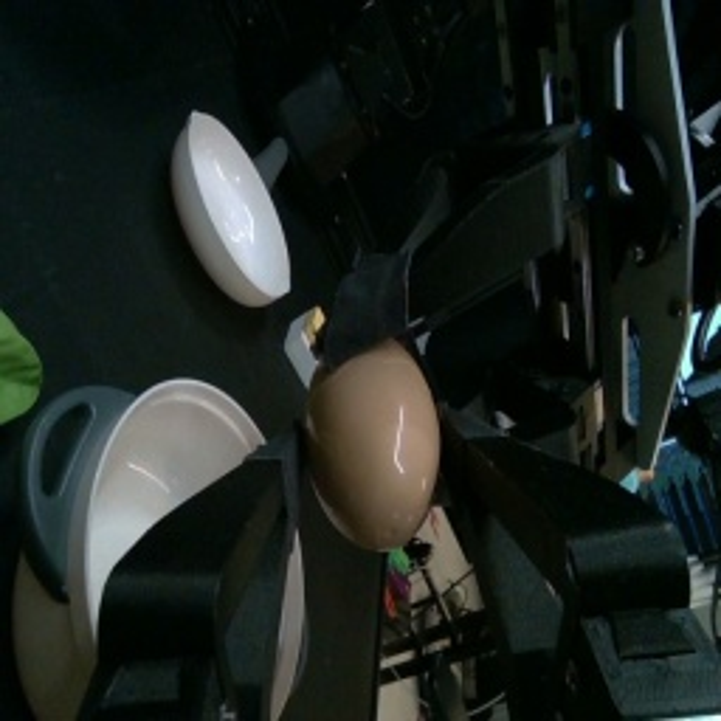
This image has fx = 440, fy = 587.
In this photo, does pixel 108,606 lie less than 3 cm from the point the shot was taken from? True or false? false
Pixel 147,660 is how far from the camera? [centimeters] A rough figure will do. 7 cm
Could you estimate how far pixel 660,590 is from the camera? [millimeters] 72 mm
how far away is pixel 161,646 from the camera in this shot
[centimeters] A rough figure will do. 7 cm
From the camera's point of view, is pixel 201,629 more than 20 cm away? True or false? false
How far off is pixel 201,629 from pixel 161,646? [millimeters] 7 mm
